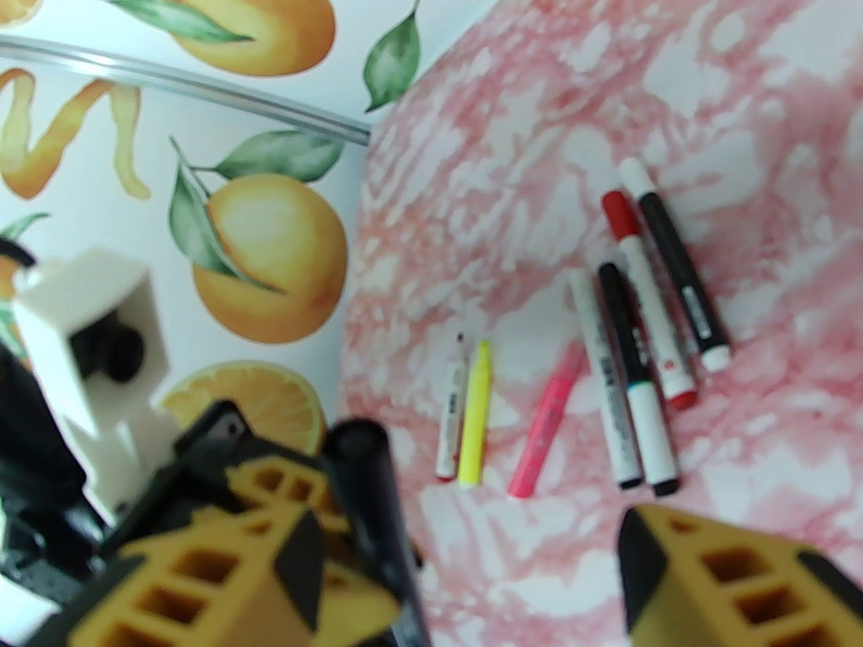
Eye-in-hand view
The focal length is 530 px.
Would you disagree or agree with calling it a mistake to say the red cap at (618,211) is right of the gripper from the camera's view? Answer: disagree
Is the white cap at (636,178) neither left of the centre nor in the exact middle of the photo? Answer: yes
